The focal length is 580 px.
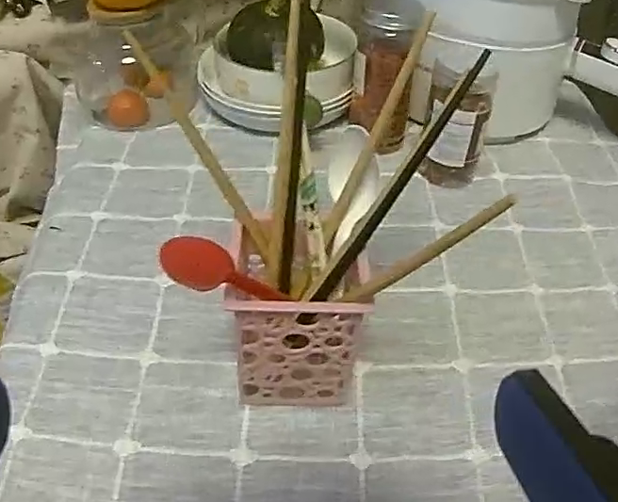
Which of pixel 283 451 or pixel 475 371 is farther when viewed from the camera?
pixel 475 371

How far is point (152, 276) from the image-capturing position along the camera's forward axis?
42.9cm

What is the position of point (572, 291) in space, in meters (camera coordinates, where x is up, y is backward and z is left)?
(-0.035, -0.434, -0.213)

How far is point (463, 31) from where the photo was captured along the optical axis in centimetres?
48.1

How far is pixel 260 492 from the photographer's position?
1.030 feet

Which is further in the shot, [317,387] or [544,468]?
[317,387]

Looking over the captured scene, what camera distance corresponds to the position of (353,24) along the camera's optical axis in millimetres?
768

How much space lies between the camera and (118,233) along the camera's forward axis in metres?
0.459

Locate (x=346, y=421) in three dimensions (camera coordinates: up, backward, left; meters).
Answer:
(-0.107, -0.352, -0.024)

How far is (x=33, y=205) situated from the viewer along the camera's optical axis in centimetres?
67.2

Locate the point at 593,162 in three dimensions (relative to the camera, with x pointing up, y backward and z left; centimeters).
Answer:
(8.8, -55.6, -30.4)

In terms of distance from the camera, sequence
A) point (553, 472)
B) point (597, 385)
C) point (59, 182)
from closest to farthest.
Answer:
point (553, 472)
point (597, 385)
point (59, 182)

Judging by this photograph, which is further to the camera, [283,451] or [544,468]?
[283,451]

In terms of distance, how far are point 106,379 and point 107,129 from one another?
30.6cm

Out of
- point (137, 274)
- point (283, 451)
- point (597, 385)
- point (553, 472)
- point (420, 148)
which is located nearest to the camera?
point (553, 472)

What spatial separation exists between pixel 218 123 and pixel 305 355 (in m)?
0.329

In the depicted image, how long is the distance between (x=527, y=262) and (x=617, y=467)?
0.400m

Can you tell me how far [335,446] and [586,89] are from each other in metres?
0.590

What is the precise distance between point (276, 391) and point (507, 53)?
1.183ft

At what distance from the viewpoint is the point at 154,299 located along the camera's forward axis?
1.358 feet

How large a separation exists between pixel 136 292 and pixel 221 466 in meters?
0.155

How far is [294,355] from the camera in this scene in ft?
1.059

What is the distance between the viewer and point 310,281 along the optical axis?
1.155 ft
